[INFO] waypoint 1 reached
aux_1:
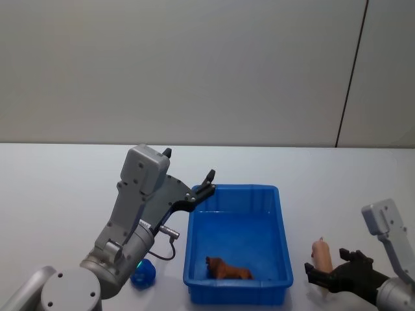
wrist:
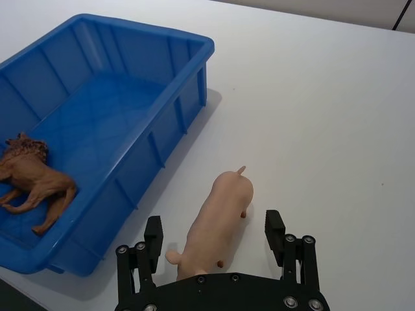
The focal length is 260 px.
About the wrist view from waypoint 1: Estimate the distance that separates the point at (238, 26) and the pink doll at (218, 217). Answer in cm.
34.3cm
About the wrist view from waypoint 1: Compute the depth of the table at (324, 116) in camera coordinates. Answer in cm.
28.3cm
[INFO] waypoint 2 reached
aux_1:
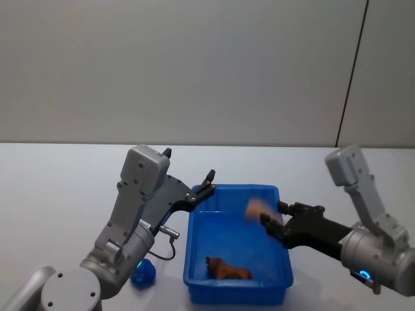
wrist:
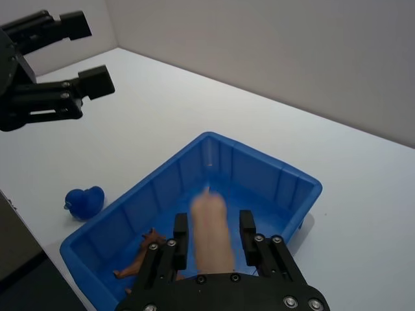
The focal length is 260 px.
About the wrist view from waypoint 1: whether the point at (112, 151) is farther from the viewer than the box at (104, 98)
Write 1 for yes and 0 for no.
0
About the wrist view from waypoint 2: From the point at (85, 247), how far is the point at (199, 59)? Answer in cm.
52.8cm
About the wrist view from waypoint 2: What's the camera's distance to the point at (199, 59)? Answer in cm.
65.4cm
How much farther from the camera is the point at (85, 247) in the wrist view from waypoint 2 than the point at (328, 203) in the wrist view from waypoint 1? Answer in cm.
5.3cm
